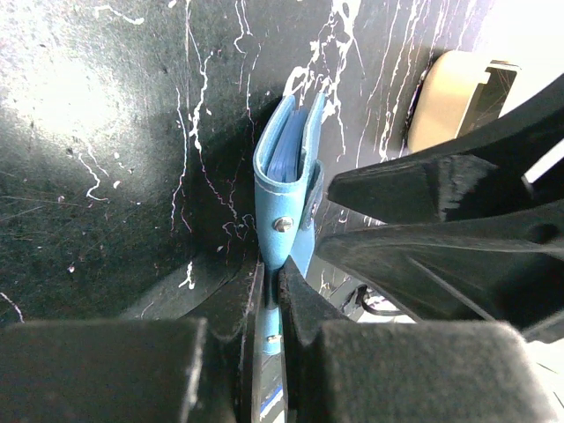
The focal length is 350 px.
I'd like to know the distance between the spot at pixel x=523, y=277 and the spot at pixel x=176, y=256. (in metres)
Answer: 0.133 m.
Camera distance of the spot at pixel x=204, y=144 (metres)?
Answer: 0.128 m.
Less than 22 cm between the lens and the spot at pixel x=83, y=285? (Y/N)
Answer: Y.
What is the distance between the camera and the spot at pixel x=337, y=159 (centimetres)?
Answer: 22.5 cm.
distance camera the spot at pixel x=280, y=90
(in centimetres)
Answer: 15.1 cm.
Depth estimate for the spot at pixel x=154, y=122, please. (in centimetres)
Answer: 10.8 cm.
